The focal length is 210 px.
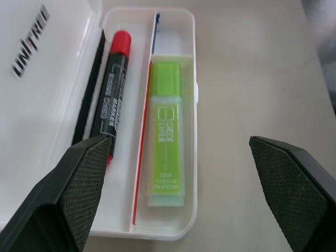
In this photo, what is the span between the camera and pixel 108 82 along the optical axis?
15.9 centimetres

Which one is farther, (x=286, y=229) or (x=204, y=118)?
(x=204, y=118)

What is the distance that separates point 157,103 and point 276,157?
0.098 meters

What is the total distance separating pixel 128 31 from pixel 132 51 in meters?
0.026

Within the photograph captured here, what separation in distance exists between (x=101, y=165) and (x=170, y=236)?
0.229 feet

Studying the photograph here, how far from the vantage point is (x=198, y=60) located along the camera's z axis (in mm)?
183

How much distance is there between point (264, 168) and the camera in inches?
3.49

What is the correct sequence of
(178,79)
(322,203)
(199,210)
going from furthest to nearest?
1. (178,79)
2. (199,210)
3. (322,203)

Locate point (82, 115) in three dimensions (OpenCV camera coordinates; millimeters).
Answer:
(-65, -9, 158)

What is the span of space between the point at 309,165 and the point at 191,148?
82mm

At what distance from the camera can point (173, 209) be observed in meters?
0.131

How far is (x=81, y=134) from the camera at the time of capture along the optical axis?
0.152 meters

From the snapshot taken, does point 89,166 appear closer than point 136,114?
Yes

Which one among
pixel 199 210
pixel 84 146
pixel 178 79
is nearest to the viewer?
pixel 84 146

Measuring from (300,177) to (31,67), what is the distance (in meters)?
0.144

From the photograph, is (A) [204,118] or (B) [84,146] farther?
(A) [204,118]

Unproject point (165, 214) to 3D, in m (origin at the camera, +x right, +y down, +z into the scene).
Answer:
(-0.002, 0.056, 0.132)

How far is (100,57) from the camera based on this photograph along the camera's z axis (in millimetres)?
182

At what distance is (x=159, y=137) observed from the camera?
0.147 meters

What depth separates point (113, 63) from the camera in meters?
0.168

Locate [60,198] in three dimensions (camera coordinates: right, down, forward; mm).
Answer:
(-29, 20, 56)

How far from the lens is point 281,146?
0.258ft

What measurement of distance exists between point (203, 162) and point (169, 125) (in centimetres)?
3.6
